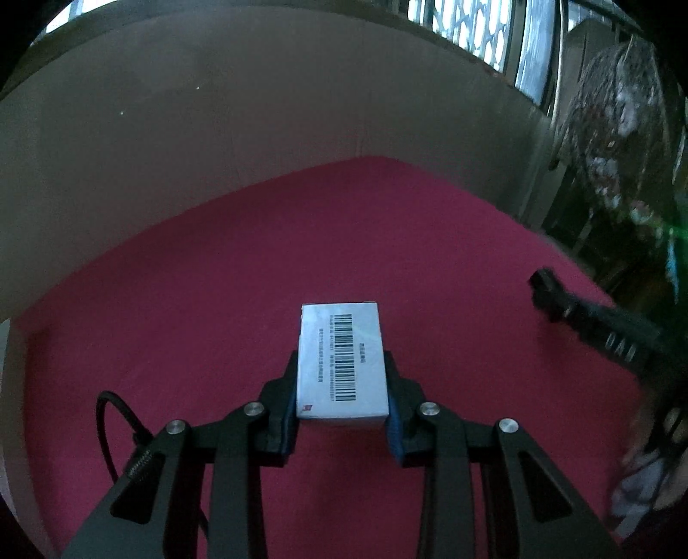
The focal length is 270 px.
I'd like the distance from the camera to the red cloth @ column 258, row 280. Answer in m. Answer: Approximately 0.201 meters.
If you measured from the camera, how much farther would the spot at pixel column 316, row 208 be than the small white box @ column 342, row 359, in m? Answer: Approximately 0.182 meters.
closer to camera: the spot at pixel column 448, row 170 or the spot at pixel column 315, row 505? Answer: The spot at pixel column 315, row 505.
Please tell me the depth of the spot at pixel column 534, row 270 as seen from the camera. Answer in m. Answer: Approximately 0.236 meters.
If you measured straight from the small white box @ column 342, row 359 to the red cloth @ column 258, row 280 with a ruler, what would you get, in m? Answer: Approximately 0.128 meters.
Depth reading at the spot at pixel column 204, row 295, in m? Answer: Approximately 0.186 meters.
